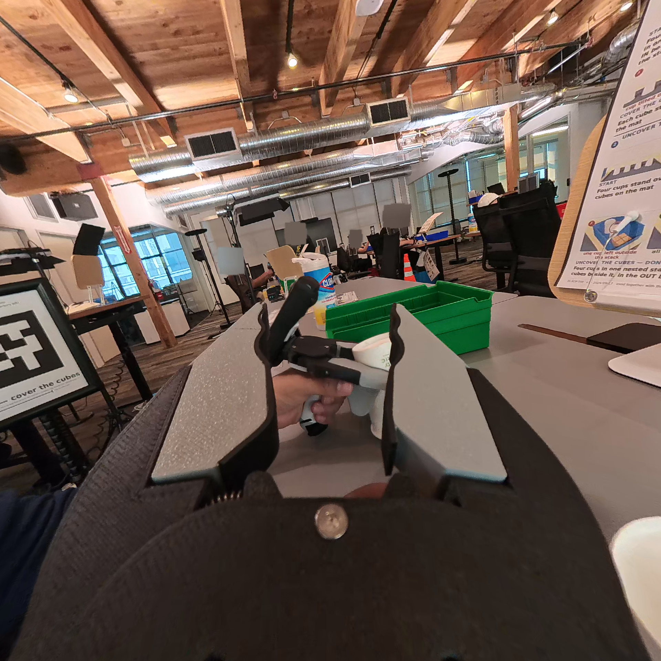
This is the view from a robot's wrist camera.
Question: Nearer to camera: the spot at (309, 569), or the spot at (501, 62)? Tell me briefly.
Answer: The spot at (309, 569).

Question: Please verify whether the lens is less than 700 cm from the spot at (431, 40). (Y/N)
Answer: Y

Question: From the camera's point of view, which is nearer: the spot at (0, 17) or the spot at (198, 389)? Tell me briefly.
Answer: the spot at (198, 389)

Question: What is the distance between the spot at (541, 619) and the spot at (431, 40), measured point to point? Tell me briefly.
Answer: Approximately 527.9 cm.

Question: What is the distance between the camera and the spot at (648, 111)? Answer in a sentence.
Answer: I'd estimate 29.1 cm.

Question: Give me the depth of the spot at (541, 619). Answer in a sentence.
Answer: I'd say 3.9 cm.

Question: How far is the spot at (309, 569) from the spot at (501, 62)? Tell me briefly.
Answer: Straight line: 713.6 cm.

Question: Not the pixel distance, the real one: how far is the spot at (0, 17) from the spot at (648, 111)? Tell me briefly.
Answer: Approximately 421.4 cm.

